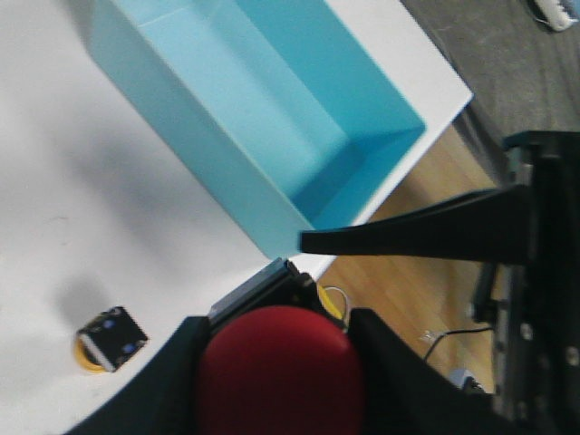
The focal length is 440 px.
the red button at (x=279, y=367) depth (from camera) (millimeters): 87
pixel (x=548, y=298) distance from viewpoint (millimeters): 151
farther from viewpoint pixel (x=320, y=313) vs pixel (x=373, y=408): pixel (x=320, y=313)
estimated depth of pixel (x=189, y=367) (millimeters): 85
